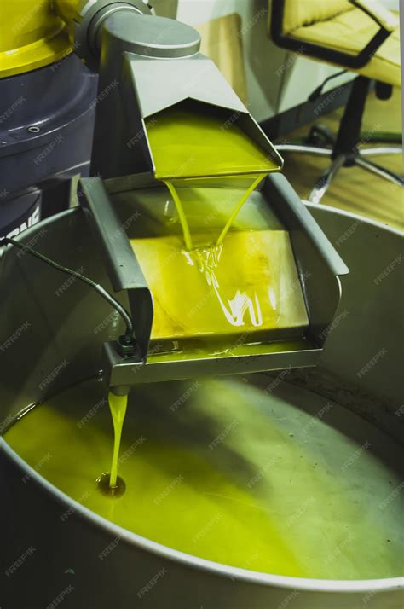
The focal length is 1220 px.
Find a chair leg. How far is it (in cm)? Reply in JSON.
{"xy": [352, 119], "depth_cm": 362.7}
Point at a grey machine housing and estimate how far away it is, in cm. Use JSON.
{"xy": [128, 167], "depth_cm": 197.2}
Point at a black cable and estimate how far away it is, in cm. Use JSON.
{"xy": [322, 85], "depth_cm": 370.3}
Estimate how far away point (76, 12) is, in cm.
192.5
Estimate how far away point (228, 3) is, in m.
3.241
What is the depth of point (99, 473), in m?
2.089
